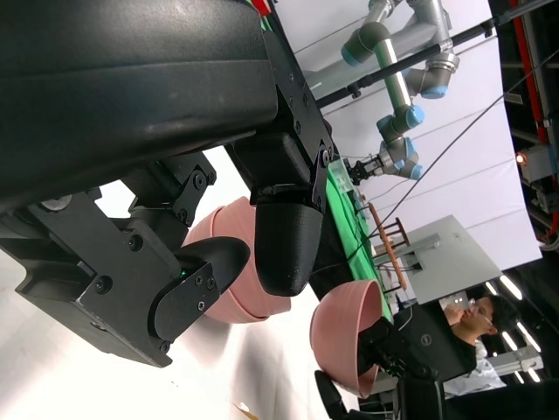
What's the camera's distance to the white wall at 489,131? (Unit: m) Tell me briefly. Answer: Roughly 2.42 meters.
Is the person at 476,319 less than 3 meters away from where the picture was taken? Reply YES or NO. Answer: YES
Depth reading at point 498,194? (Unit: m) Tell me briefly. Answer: It's 2.62 meters away.
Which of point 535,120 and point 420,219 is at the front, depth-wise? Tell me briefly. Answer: The nearer one is point 420,219.
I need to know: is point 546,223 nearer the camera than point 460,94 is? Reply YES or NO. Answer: NO
